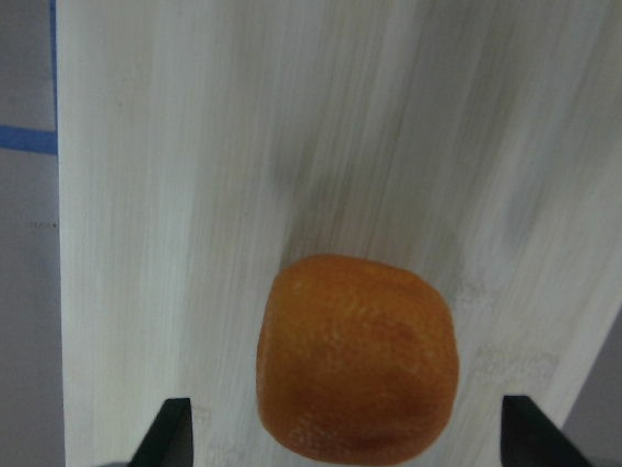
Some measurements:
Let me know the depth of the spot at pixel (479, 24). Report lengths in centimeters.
roughly 17.7 cm
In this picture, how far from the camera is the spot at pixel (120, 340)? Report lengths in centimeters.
roughly 23.0 cm
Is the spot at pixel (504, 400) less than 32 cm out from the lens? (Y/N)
Y
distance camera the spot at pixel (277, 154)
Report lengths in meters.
roughly 0.195 m
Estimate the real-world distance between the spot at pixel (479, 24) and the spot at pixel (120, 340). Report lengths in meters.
roughly 0.197 m
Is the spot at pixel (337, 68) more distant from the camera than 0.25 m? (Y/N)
N
